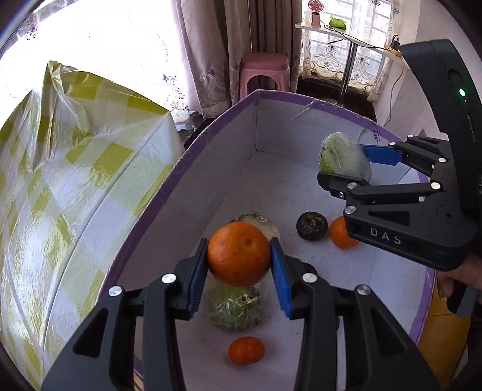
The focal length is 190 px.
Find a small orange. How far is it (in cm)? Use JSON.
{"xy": [246, 350], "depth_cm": 13.6}
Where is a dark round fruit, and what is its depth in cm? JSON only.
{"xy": [312, 226], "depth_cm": 21.2}
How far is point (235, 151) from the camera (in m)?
0.237
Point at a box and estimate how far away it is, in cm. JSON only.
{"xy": [211, 132], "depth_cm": 17.5}
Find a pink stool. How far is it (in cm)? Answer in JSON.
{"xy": [265, 74], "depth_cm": 85.8}
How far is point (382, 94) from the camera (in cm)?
99.9
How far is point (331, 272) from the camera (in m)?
0.199
